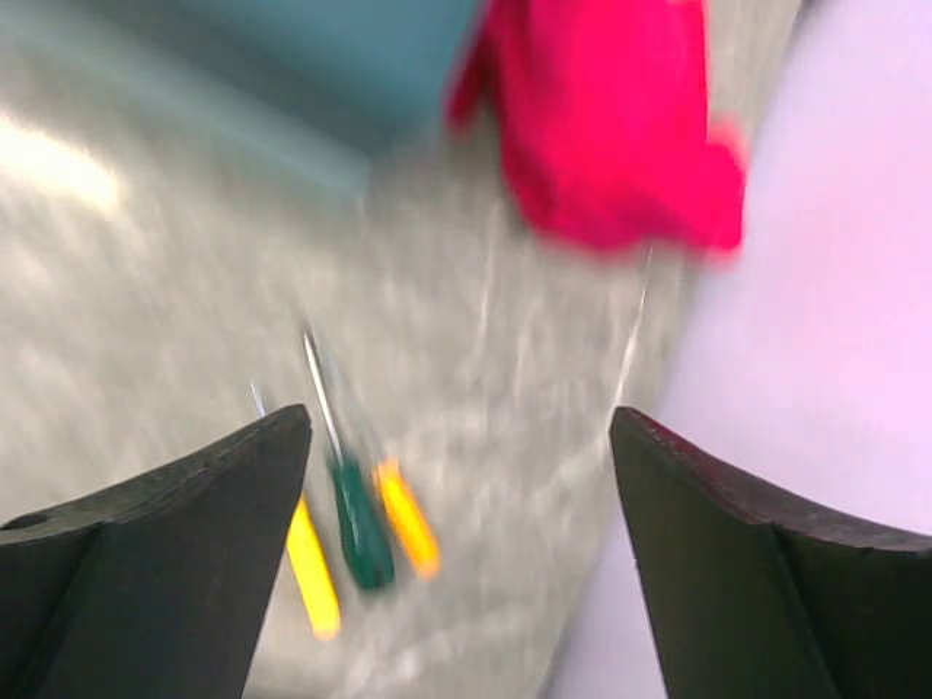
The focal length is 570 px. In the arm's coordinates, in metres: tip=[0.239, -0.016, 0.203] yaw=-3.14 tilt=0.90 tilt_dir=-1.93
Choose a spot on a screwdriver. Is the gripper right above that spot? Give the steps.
Screwdriver: at (367, 549)
Spot straight below the gripper: (331, 361)
Offset right in the picture ≈ 0.017 m
Offset up in the picture ≈ -0.108 m
Picture right, in the arm's axes = (cos(yaw), sin(yaw)) = (cos(-3.14), sin(-3.14)) = (-1.000, -0.002)
Picture up, in the arm's axes = (-sin(yaw), cos(yaw)) = (0.002, -1.000)
Move = offset right × picture right + offset up × picture up = 0.017 × (-1.000, -0.002) + (-0.108) × (0.002, -1.000) = (-0.017, 0.108) m
New position = tip + move = (0.239, -0.016) + (-0.017, 0.108) = (0.222, 0.092) m
Length of the move = √((-0.017)² + 0.108²) = 0.109 m
Lined up (within 0.02 m)? 0.109 ≥ 0.02, so no
